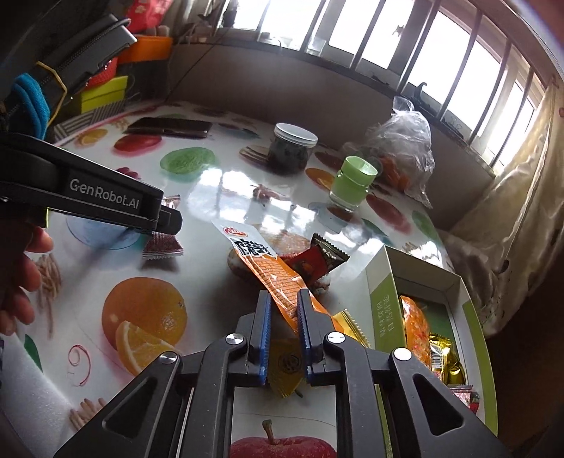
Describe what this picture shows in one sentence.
A black gripper reaches over a fruit-patterned table holding wrapped snacks, two small containers, a plastic bag and an open box of packets, with windows behind.
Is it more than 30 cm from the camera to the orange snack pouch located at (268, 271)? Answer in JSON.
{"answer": false}
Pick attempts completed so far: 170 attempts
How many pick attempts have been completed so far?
So far, 170 attempts have been completed.
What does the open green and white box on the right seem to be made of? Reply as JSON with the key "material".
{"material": "cardboard"}
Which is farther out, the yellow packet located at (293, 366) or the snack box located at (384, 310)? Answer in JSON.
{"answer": "snack box"}
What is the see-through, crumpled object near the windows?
A clear plastic bag
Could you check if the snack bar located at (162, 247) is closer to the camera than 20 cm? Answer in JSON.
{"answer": true}
